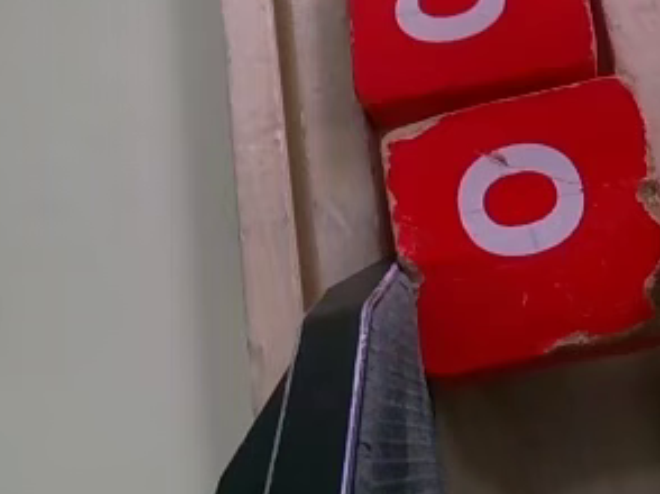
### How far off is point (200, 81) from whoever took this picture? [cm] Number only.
12.6

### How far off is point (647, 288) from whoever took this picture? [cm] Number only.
8.9

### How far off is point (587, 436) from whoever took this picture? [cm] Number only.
10.4

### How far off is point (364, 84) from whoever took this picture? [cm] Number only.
11.1

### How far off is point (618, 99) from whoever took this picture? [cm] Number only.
9.5

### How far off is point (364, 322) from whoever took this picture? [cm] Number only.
8.3

